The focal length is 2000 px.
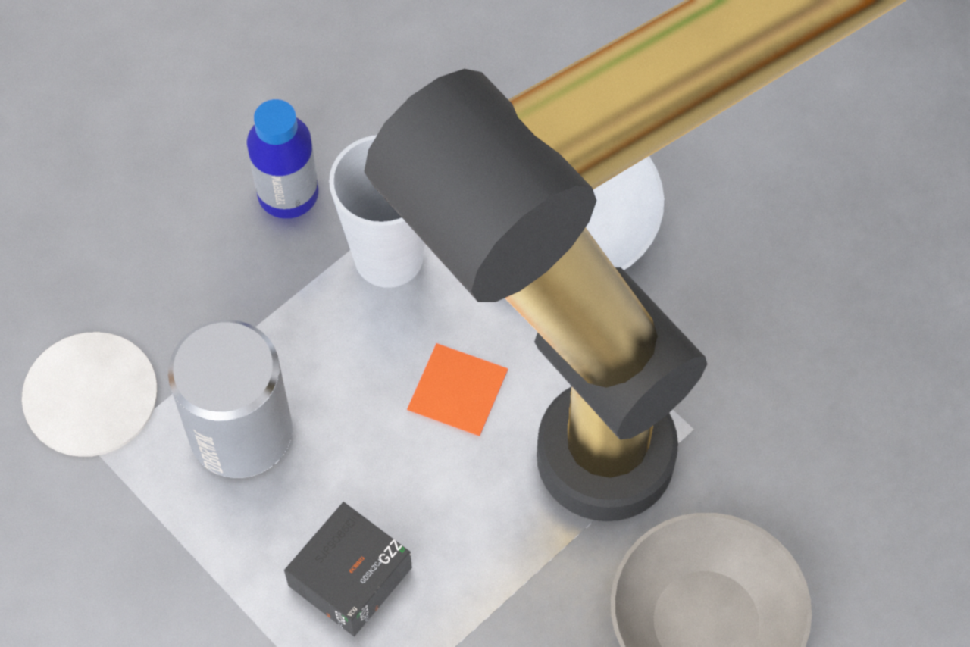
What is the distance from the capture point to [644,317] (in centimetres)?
118.5

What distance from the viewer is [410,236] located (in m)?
1.404

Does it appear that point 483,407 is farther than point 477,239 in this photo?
Yes

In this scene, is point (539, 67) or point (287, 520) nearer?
point (287, 520)

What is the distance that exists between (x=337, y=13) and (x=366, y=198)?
0.675ft

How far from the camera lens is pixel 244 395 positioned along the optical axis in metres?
1.319

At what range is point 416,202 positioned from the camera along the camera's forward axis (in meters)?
0.911

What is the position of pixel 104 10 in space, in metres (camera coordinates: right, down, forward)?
(-0.302, -0.249, 1.588)

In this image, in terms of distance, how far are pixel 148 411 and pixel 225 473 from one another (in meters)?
0.077

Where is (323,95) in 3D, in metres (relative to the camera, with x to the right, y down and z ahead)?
(-0.126, -0.177, 1.553)

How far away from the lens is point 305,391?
4.727ft

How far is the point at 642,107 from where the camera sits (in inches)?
37.24

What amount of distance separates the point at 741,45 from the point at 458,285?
534 mm

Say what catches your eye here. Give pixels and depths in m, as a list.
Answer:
- coaster (89, 394): 1.435 m
- can (231, 398): 1.318 m

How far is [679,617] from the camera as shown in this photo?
1363 millimetres

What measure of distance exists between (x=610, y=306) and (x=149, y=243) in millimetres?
512

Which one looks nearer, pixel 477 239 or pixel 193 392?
pixel 477 239

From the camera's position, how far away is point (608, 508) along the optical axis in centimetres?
137.0
